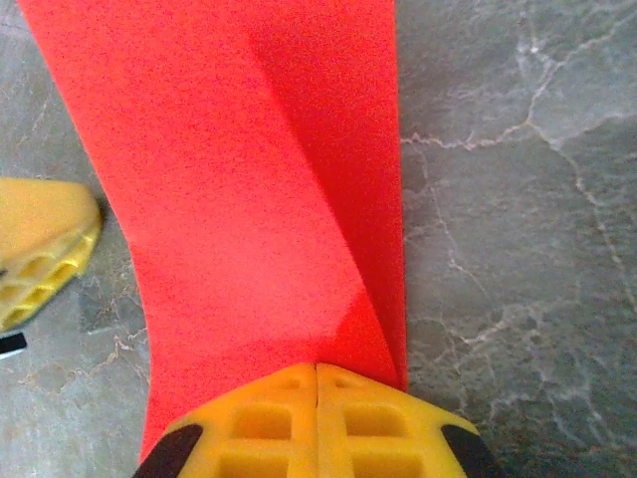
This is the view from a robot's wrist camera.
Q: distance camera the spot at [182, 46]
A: About 93 millimetres.
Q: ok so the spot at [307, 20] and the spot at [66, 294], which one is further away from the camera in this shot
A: My answer is the spot at [66, 294].
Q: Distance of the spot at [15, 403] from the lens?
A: About 195 millimetres.
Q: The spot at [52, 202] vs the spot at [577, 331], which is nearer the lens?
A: I'd say the spot at [577, 331].
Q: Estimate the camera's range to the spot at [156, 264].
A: That's 108 millimetres.
